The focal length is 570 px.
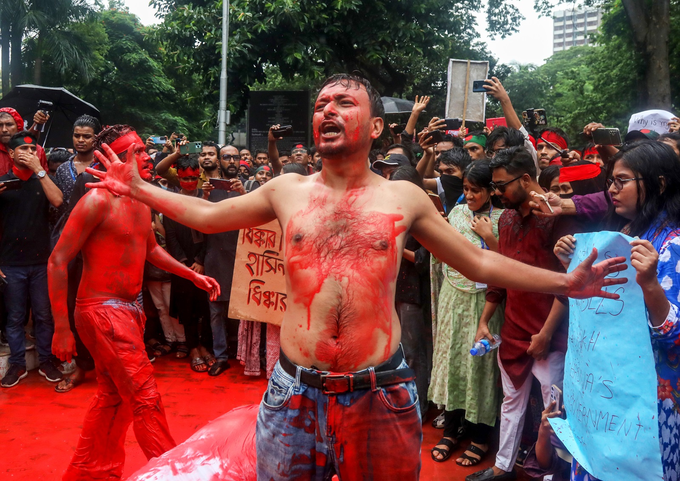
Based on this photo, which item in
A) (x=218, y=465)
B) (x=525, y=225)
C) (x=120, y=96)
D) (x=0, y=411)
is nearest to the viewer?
(x=218, y=465)

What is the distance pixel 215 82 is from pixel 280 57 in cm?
184

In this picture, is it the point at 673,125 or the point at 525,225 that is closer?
the point at 525,225

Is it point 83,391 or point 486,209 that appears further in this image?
point 83,391

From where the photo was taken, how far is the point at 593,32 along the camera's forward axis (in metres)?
24.8

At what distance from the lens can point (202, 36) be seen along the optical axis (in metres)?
13.6

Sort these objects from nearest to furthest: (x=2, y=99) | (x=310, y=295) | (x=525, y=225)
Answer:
(x=310, y=295), (x=525, y=225), (x=2, y=99)

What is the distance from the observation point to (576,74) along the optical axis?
26.8 metres

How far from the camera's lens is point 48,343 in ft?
20.6

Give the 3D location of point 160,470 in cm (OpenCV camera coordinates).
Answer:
(-98, 126, 309)

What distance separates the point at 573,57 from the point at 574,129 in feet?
134

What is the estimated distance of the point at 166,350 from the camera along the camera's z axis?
7148mm

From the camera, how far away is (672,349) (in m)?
2.39

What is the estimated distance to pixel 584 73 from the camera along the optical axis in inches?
1164

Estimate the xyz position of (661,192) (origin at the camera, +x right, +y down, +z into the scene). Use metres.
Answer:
(1.48, -0.22, 2.60)

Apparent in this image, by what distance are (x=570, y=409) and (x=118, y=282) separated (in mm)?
2797

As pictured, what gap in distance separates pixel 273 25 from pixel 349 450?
1201cm

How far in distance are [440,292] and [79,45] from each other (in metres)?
25.4

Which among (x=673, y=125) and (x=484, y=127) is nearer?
(x=673, y=125)

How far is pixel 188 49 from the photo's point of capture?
1362 cm

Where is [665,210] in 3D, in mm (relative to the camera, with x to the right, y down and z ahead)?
(1466, -136, 2551)

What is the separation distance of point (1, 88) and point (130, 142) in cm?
4016

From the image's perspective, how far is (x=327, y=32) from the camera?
13.3 metres
